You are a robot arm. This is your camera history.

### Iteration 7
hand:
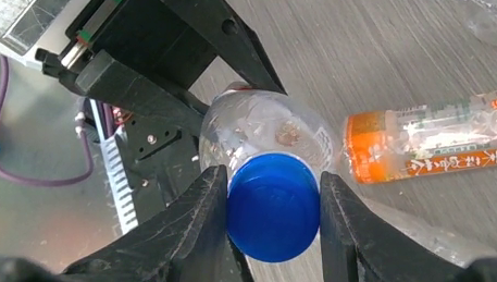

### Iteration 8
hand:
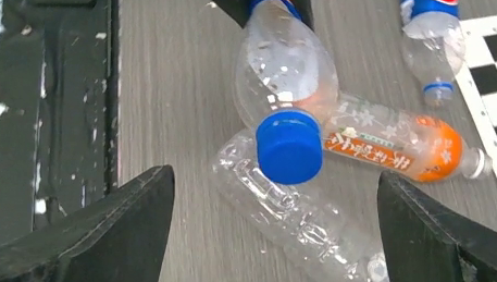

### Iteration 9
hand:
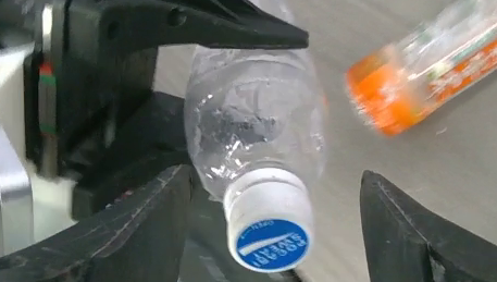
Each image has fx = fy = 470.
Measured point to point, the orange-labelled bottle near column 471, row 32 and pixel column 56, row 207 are 268 mm apart.
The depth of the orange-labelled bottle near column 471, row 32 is 300 mm.
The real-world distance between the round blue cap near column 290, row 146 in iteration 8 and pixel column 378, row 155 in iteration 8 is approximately 250 mm.
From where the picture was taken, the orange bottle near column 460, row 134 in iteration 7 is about 364 mm away.
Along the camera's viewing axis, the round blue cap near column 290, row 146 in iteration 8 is 206 mm out.
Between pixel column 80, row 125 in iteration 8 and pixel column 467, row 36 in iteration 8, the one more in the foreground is pixel column 80, row 125 in iteration 8.
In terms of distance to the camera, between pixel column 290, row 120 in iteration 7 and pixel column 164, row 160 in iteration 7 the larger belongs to pixel column 164, row 160 in iteration 7.
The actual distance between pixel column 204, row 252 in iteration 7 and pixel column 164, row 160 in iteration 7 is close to 471 mm.
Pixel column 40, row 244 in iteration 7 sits 632 mm from the camera.
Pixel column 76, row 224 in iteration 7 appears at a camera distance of 611 mm.
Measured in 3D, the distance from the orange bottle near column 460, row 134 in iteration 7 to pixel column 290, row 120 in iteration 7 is 229 mm.
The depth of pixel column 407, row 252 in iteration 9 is 90 mm.
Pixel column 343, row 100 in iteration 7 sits 484 mm from the camera.
